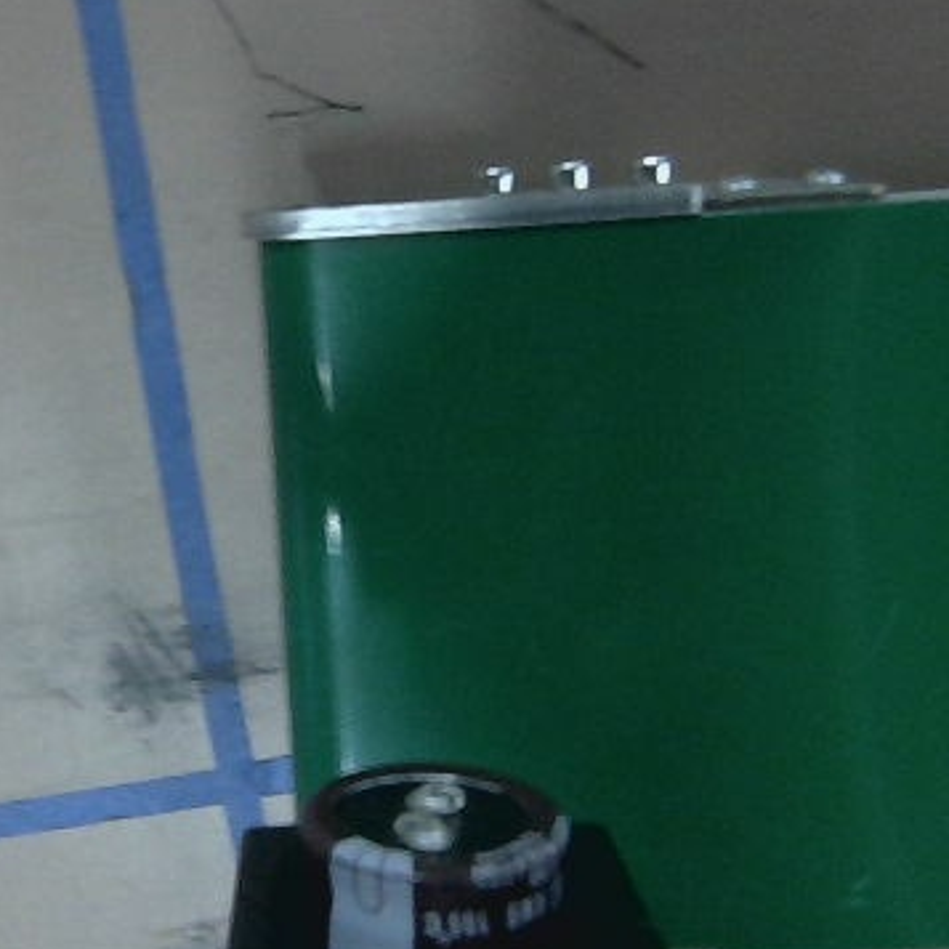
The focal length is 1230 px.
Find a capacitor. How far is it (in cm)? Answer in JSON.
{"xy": [434, 854], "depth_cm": 13.5}
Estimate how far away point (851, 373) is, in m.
0.209
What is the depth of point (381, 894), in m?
0.133
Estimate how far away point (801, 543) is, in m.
0.215
